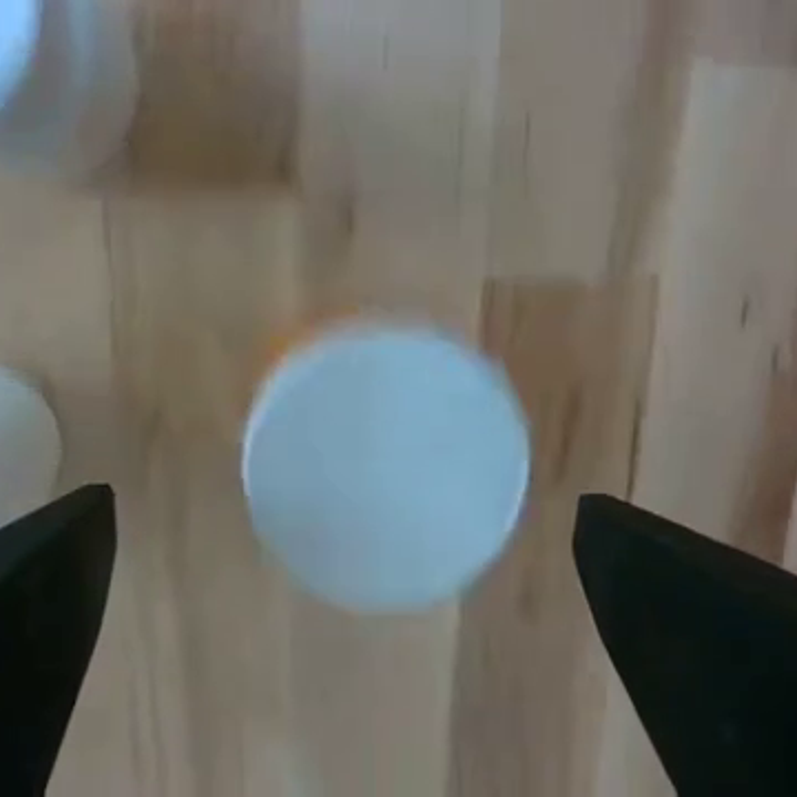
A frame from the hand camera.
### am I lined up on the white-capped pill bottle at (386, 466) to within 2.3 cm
yep

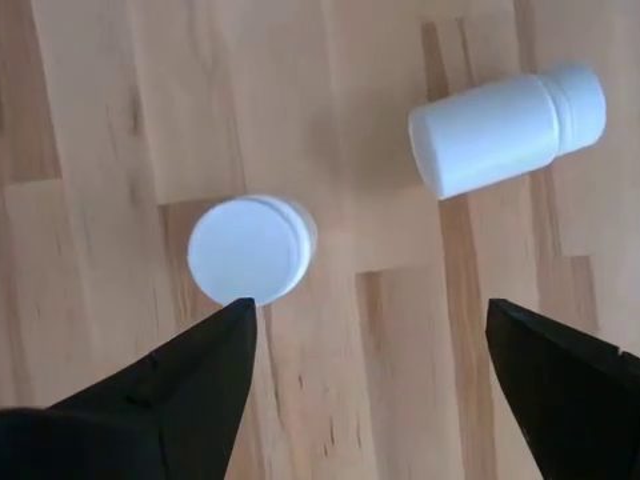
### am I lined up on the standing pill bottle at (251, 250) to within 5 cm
yep

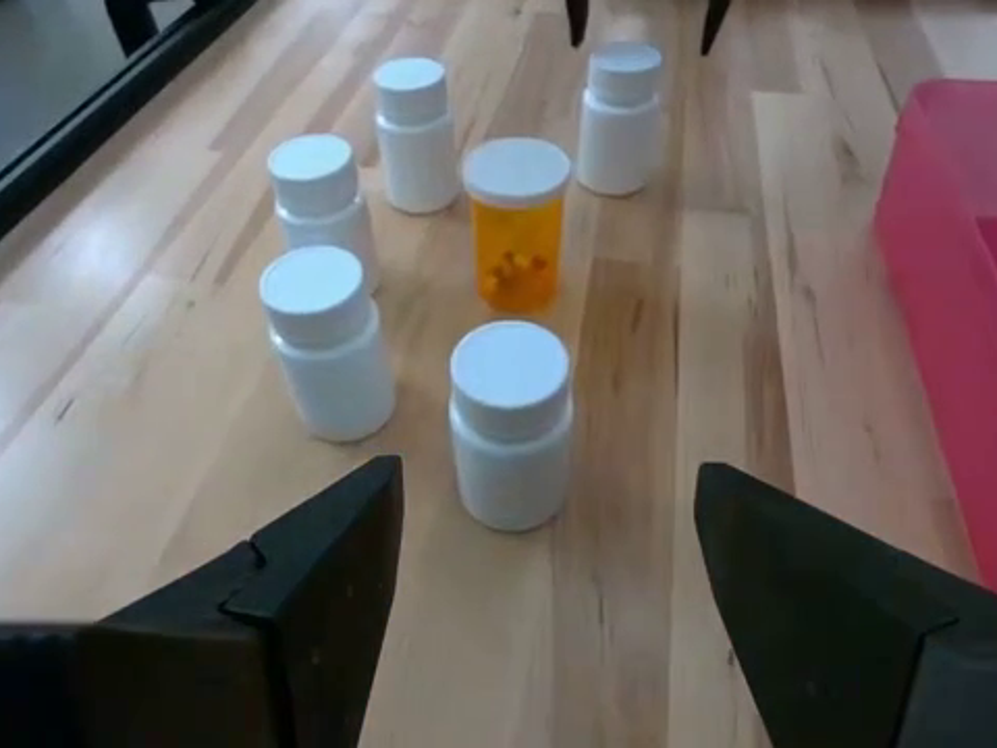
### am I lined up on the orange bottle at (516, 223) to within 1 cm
nope

